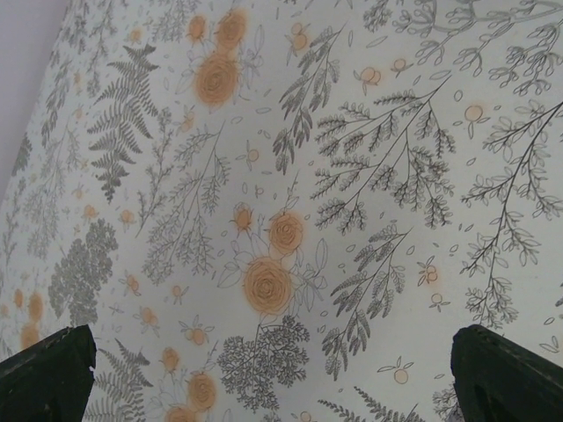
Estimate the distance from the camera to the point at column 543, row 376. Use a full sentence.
In camera coordinates, the point at column 543, row 376 has a depth of 67 mm.

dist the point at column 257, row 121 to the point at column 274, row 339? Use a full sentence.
As the crow flies, the point at column 257, row 121 to the point at column 274, row 339 is 161 mm.

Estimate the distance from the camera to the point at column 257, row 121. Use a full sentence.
The camera depth at the point at column 257, row 121 is 290 mm.

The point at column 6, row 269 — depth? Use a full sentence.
The point at column 6, row 269 sits 455 mm from the camera.

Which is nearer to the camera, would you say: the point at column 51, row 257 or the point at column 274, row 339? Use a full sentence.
Of the point at column 51, row 257 and the point at column 274, row 339, the camera is closer to the point at column 274, row 339.

